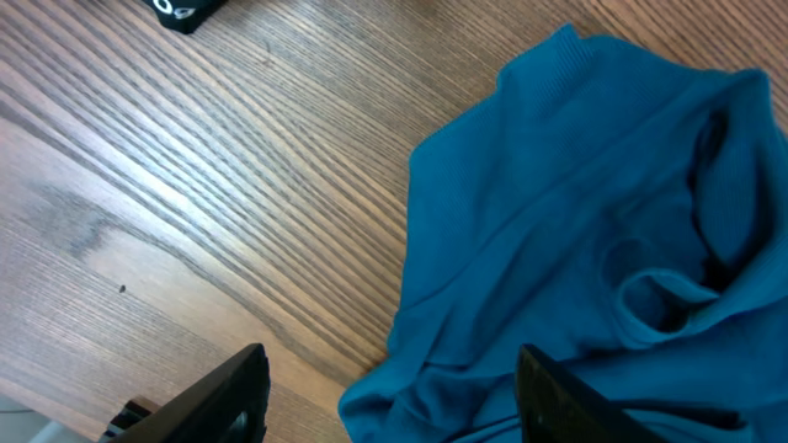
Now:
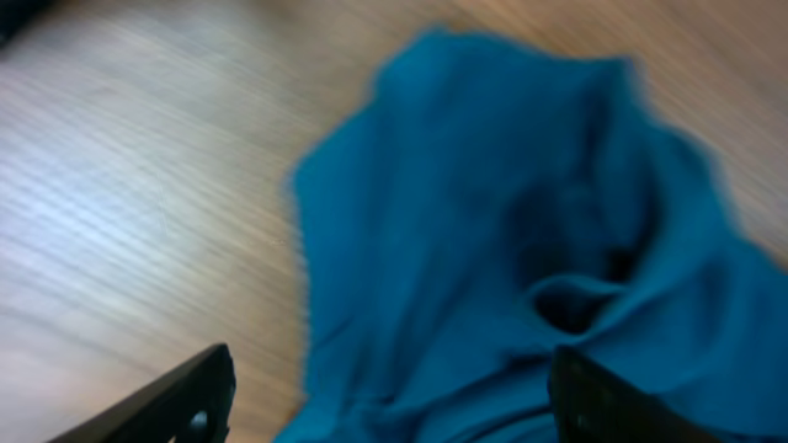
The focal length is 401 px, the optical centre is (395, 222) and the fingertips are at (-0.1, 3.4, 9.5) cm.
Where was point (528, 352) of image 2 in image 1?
[607, 344]
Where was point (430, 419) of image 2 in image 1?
[498, 392]
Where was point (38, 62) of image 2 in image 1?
[212, 35]
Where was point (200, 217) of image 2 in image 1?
[318, 180]
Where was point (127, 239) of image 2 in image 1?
[255, 191]
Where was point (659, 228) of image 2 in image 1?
[767, 243]
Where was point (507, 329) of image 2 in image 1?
[589, 319]
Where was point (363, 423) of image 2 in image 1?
[432, 386]
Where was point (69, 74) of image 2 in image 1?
[235, 47]
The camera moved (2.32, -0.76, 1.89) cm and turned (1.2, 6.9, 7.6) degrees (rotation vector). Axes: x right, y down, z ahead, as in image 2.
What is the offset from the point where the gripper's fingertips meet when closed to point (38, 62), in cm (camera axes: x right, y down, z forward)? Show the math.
Match in image 1: (212, 35)
Lens distortion: small
Without the rotation = (212, 35) rotated by (-1.2, -6.9, -7.6) degrees = (127, 63)
Parallax in x = 127 - 38 = 89 px
Pixels from centre = 127 - 395 = -268 px
Depth = (focal length * move right - pixels from centre * move ahead) / parallax = (401 * 2.32 - (-268) * 1.89) / 89 = (930.32 - (-506.52)) / 89 = 1436.84 / 89 = 16.1 cm
Right of the camera: about -14.5 cm
Down from the camera: about -6.6 cm
Offset = (right, down, depth) - fingertips = (-14.5, -6.6, 16.1) - (-0.1, 3.4, 9.5) = (-14.4, -10.0, 6.6) cm
Between the fingers? no
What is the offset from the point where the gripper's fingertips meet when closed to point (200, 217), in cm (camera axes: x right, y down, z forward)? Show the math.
Match in image 1: (318, 180)
Lens distortion: small
Without the rotation = (318, 180) rotated by (-1.2, -6.9, -7.6) degrees = (262, 201)
Parallax in x = 262 - 200 = 62 px
Pixels from centre = 262 - 395 = -133 px
Depth = (focal length * move right - pixels from centre * move ahead) / parallax = (401 * 2.32 - (-133) * 1.89) / 62 = (930.32 - (-251.37)) / 62 = 1181.69 / 62 = 19.1 cm
Right of the camera = (x - centre x) * depth / focal length = (200 - 395) * 19.1 / 401 = -9.3 cm
Down from the camera = (y - centre y) * depth / focal length = (217 - 222) * 19.1 / 401 = -0.2 cm
Offset = (right, down, depth) - fingertips = (-9.3, -0.2, 19.1) - (-0.1, 3.4, 9.5) = (-9.2, -3.6, 9.6) cm
Between the fingers? no
